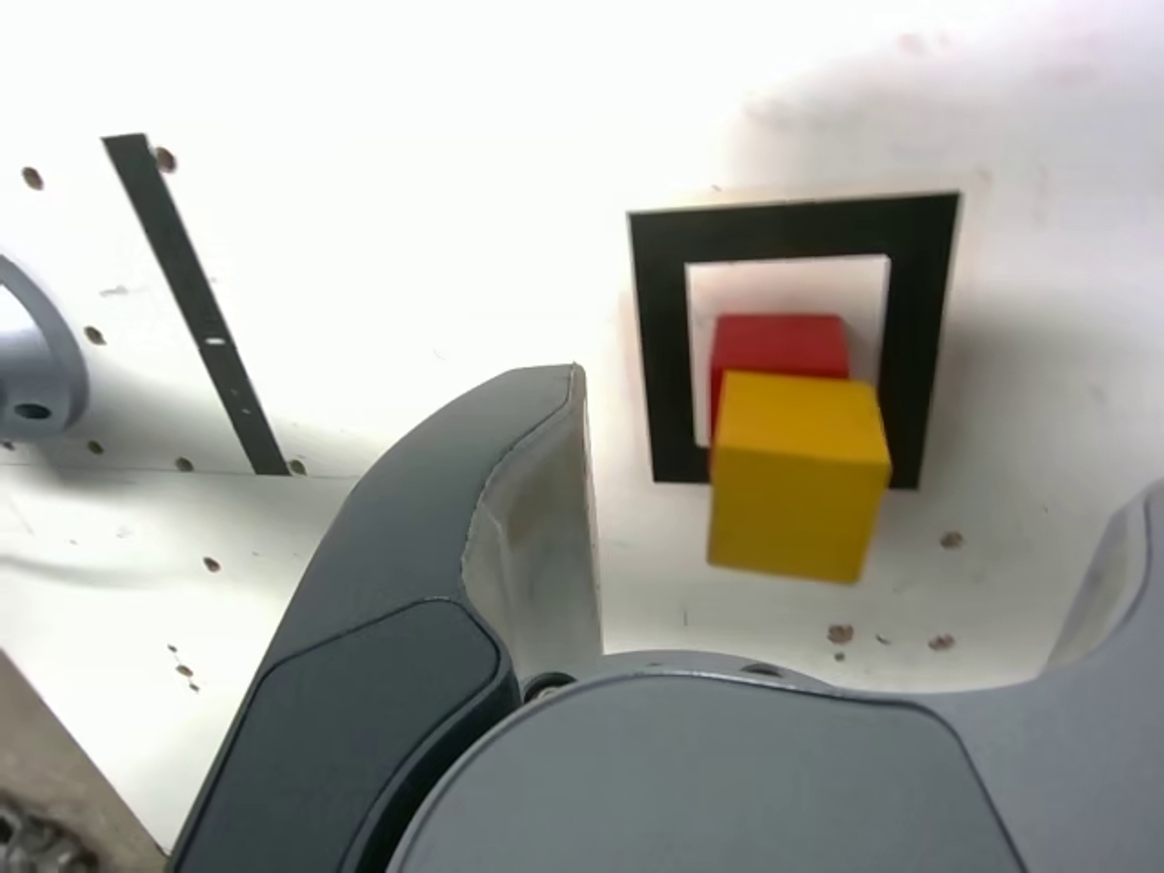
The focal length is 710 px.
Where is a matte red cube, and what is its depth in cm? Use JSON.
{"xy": [753, 344], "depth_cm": 21.6}
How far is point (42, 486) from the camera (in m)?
0.379
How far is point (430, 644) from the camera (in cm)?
7.0
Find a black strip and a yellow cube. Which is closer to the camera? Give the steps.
Black strip: pixel (131, 153), depth: about 25.7 cm
Yellow cube: pixel (802, 453), depth: about 17.1 cm
Comparison: 17.1 < 25.7
Answer: yellow cube
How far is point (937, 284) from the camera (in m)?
0.216
